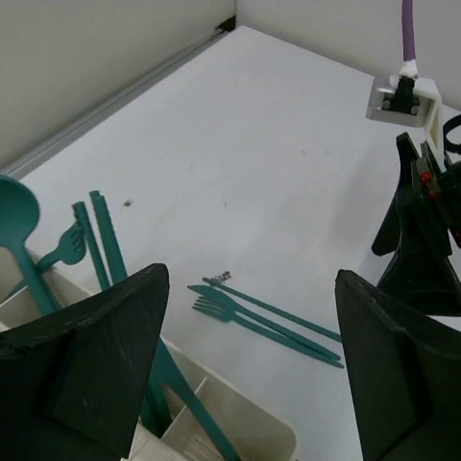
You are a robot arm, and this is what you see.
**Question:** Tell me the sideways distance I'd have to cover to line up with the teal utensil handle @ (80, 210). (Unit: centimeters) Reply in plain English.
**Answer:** Best guess: 10 centimeters left.

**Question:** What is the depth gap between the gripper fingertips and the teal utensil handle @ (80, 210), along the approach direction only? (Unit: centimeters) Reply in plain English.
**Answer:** It's 6 centimeters.

